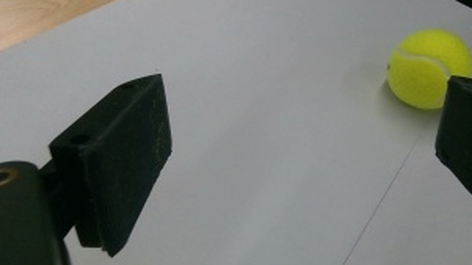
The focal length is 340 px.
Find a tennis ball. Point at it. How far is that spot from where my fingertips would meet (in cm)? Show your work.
Where the fingertips would meet: pixel (296, 109), depth ≈ 10.8 cm
Tennis ball: pixel (430, 57), depth ≈ 26.0 cm
Forward = object depth - fingertip depth = 26.0 - 10.8 = 15.2 cm
Right of the fingertips ≈ 10.9 cm
Down from the fingertips ≈ -4.7 cm
Straight-line distance = sqrt(forward^2 + right^2 + down^2) = sqrt(15.2^2 + 10.9^2 + (-4.7)^2) = 19.3 cm
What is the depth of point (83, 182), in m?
0.07
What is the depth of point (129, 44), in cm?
29.0
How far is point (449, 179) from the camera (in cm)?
26.6
